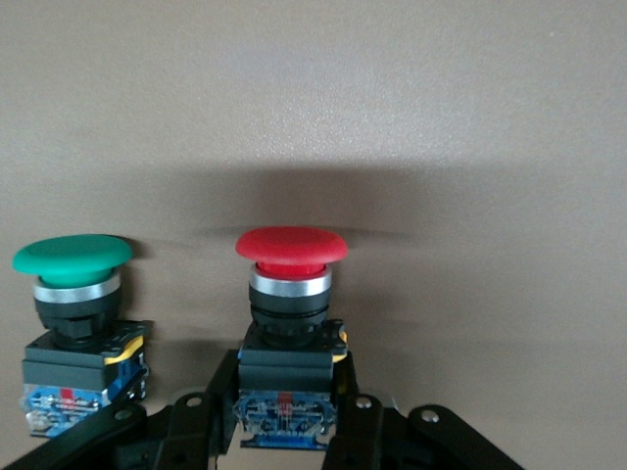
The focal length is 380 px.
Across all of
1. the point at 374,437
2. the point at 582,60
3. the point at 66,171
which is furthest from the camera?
the point at 66,171

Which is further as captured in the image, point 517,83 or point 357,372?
point 357,372

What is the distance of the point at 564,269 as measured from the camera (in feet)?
0.489

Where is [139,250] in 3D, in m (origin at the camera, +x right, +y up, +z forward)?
(-0.075, -0.006, 0.160)

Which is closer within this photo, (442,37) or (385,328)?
(442,37)

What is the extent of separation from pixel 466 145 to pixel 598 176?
5.1 centimetres

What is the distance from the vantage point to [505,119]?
14.1cm

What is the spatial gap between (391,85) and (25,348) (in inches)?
6.64

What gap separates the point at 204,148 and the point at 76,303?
7.4 centimetres

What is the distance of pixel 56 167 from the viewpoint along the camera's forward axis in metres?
0.157

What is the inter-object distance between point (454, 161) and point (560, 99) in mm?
44

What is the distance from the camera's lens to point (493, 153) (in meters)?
0.143

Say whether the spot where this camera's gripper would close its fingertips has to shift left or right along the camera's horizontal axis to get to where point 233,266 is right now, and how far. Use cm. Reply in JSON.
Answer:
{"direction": "left", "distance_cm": 2.4}

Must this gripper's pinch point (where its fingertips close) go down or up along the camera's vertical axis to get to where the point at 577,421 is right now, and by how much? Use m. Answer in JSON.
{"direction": "down", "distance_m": 0.019}

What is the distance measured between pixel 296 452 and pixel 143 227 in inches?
4.78

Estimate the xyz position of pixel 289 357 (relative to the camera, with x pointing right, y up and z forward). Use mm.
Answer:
(-9, -41, 129)

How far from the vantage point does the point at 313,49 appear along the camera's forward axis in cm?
14.1

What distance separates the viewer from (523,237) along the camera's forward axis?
14.8cm

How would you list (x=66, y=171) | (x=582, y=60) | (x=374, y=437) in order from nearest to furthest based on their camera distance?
(x=374, y=437) → (x=582, y=60) → (x=66, y=171)

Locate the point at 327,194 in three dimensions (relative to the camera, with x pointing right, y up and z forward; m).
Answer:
(0.005, 0.017, 0.151)

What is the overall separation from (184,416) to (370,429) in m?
0.054

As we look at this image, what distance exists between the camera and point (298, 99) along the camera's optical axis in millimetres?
145

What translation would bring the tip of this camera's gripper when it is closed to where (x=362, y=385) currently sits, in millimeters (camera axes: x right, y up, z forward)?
(31, -5, 0)

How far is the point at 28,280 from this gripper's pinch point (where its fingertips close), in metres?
0.124

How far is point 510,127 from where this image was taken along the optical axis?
14.1cm

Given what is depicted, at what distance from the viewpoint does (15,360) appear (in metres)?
0.175
